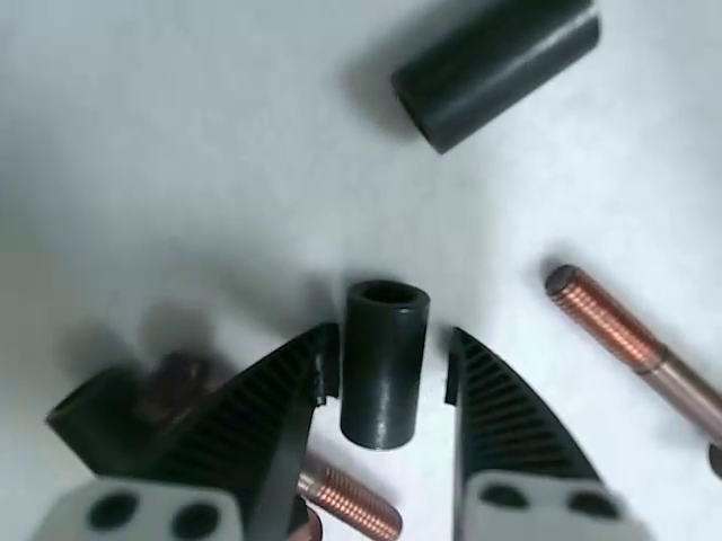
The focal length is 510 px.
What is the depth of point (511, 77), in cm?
8.2
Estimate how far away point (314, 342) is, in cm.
10.7
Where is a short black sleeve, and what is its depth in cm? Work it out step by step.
Location: (384, 327)
Edges: (372, 448), (390, 280)
Apparent span = √((390 - 372)² + (448 - 280)²) = 169 px
Physical span ≈ 3.6 cm
Distance from the camera = focal length × physical span / apparent span = 510 × 3.6 / 169 = 10.9 cm
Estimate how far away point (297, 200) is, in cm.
10.0
